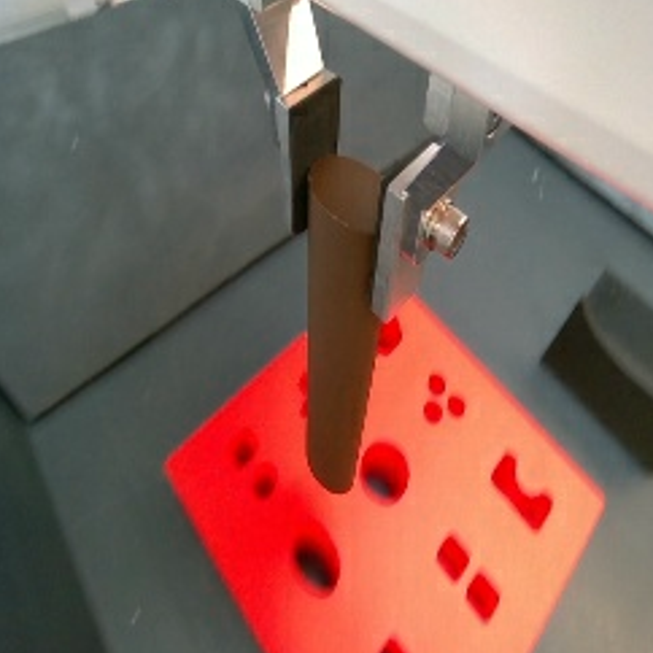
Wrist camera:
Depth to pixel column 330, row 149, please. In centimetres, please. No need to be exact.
15 centimetres
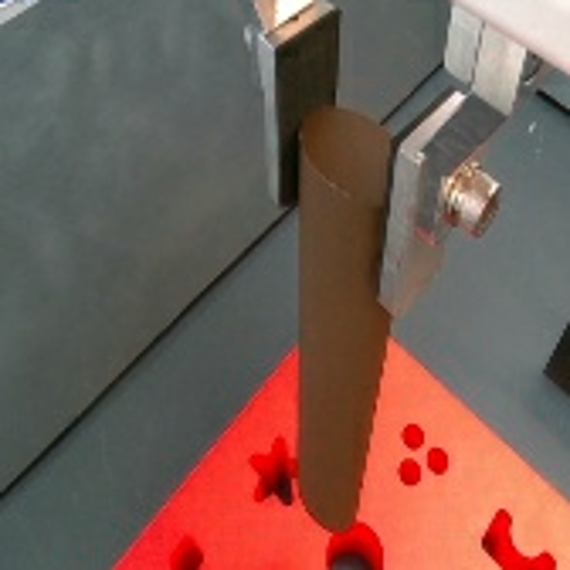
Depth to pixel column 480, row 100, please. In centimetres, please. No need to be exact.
12 centimetres
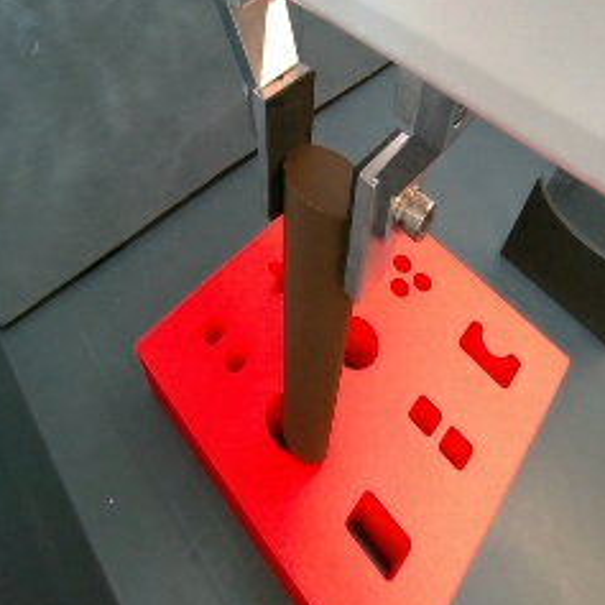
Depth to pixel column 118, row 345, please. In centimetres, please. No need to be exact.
34 centimetres
